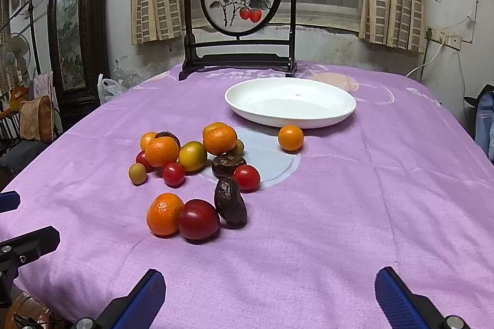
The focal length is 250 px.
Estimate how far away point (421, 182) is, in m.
0.294
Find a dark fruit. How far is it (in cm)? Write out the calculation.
Location: (230, 205)
Edges: (215, 208), (242, 199)
Span in the image = √((242 - 215)² + (208 - 199)²) = 28 px
Physical span ≈ 2.7 cm
Distance = focal length · physical span / span in the image = 250 · 2.7 / 28 = 24.1 cm
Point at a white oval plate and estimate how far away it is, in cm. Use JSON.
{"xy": [273, 101], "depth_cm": 50.3}
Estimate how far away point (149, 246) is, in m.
0.216
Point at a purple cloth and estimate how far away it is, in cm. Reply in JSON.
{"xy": [271, 312], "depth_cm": 16.7}
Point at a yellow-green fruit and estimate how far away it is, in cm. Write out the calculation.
Location: (193, 157)
Edges: (179, 163), (206, 150)
Span in the image = √((206 - 179)² + (163 - 150)²) = 30 px
Physical span ≈ 3.8 cm
Distance = focal length · physical span / span in the image = 250 · 3.8 / 30 = 31.7 cm
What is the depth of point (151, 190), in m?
0.292
